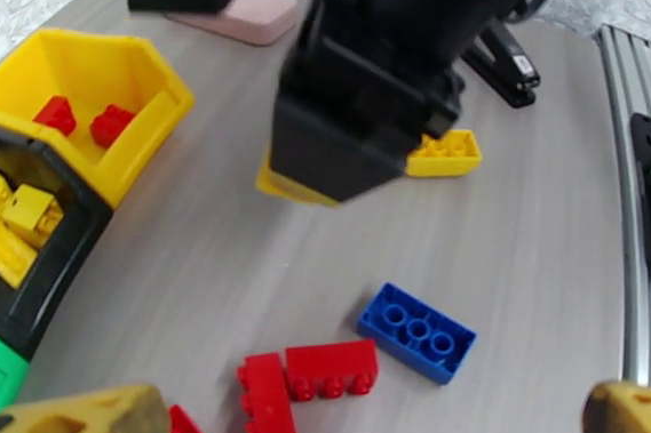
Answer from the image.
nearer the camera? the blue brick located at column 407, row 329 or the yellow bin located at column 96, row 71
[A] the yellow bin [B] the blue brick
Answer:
[B]
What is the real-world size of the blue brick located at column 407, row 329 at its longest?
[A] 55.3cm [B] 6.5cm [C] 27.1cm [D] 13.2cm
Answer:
[B]
